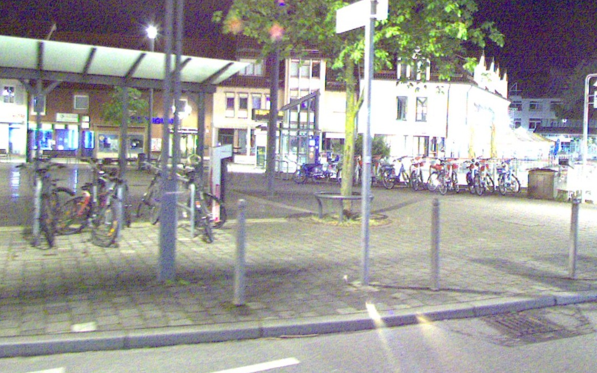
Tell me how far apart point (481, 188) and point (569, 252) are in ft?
34.5

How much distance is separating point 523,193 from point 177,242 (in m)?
12.0

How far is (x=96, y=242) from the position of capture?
730cm

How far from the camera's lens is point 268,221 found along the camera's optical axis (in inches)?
385

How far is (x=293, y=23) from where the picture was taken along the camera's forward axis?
10430 mm

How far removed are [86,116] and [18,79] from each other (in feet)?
134

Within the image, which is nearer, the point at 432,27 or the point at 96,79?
the point at 96,79

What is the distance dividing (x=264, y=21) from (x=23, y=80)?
12.6 feet

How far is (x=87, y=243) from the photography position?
7.32m

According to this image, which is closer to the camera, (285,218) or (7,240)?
(7,240)

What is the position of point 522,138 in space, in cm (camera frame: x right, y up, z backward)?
(1887, 385, -4541)

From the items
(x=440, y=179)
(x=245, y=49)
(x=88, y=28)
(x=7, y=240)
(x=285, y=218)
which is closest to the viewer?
(x=7, y=240)

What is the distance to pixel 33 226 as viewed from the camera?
8193mm

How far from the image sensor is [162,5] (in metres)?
5.44

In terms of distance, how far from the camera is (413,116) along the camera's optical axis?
1827 inches

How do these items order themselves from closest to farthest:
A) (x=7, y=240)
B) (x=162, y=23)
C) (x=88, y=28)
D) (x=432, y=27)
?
1. (x=162, y=23)
2. (x=7, y=240)
3. (x=432, y=27)
4. (x=88, y=28)

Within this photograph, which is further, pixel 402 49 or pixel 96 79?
pixel 402 49

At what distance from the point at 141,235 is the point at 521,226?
21.7 ft

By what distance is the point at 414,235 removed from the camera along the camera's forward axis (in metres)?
8.54

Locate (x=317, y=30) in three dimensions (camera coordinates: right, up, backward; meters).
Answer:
(0.38, 2.88, -10.47)

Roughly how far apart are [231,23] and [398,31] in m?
3.12

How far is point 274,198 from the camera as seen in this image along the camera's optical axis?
45.4 ft

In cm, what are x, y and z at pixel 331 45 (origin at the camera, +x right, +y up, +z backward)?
(63, 255, -1020)
